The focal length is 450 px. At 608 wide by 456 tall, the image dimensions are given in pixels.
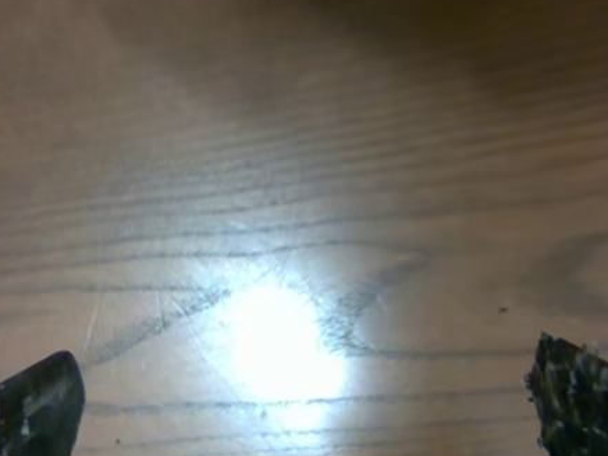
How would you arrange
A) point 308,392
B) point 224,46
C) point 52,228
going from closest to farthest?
1. point 224,46
2. point 52,228
3. point 308,392

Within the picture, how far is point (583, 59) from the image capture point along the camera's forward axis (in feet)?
0.544

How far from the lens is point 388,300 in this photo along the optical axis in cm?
19.8

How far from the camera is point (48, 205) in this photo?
0.186 m

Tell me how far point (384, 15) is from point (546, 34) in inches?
2.31

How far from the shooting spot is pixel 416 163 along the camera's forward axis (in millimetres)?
179

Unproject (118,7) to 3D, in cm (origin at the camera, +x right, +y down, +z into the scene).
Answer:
(-6.7, -8.0, 16.2)

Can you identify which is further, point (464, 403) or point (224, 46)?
point (464, 403)

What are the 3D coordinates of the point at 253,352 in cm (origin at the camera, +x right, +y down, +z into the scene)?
(-2.3, 5.7, 20.7)

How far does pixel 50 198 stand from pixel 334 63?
12.7 cm

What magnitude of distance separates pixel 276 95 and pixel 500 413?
0.180m

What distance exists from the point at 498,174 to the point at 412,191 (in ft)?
0.112

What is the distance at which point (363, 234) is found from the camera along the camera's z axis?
188mm

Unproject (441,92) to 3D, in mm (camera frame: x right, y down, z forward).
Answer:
(52, -51, 170)

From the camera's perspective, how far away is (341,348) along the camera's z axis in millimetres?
206

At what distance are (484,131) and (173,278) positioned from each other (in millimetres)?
141

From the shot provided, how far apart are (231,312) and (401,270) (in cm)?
7.7

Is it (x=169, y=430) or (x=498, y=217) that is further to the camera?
(x=169, y=430)

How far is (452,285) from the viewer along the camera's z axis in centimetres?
19.5

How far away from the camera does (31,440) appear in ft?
0.263

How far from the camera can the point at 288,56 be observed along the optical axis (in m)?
0.167

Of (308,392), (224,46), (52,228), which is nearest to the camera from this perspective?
(224,46)
